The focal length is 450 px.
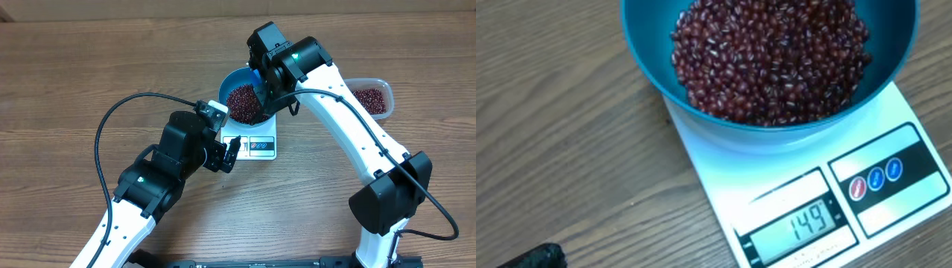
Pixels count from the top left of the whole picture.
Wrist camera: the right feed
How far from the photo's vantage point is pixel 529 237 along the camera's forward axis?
0.319 m

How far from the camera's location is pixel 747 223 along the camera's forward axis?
286 mm

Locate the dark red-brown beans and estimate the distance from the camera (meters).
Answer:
(775, 51), 0.286 meters

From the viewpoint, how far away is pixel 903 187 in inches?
11.11

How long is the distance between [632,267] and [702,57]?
0.468 feet

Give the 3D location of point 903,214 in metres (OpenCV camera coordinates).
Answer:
(0.124, 0.053, 0.278)

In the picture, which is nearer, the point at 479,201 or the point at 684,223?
the point at 684,223

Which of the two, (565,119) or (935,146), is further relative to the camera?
(565,119)

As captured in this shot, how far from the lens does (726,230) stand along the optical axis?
0.286 meters

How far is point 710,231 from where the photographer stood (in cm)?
30.5

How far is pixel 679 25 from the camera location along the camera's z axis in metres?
0.302

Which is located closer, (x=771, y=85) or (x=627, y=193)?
(x=771, y=85)

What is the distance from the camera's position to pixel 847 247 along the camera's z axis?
0.276 metres

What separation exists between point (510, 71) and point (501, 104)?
0.027 metres

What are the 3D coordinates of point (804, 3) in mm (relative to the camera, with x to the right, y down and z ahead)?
(62, -89, 295)

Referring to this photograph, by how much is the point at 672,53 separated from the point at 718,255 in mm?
136

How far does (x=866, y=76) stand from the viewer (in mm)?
275

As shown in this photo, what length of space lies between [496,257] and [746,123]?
0.185m

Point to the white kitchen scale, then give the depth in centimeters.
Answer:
(800, 159), 29.2 centimeters
